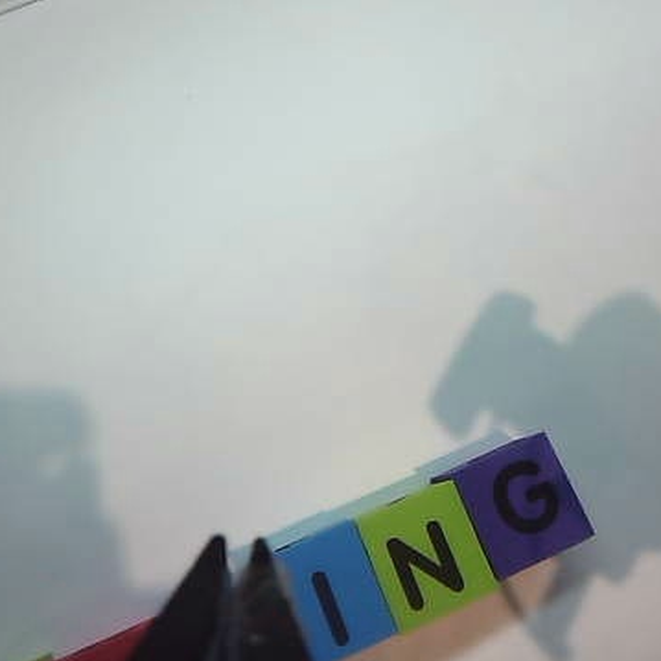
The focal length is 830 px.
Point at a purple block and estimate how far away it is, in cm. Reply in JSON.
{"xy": [520, 499], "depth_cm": 38.6}
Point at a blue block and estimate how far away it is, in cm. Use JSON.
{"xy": [341, 606], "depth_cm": 36.8}
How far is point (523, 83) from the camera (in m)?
0.51
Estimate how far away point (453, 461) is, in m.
0.44
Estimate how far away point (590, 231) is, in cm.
48.6
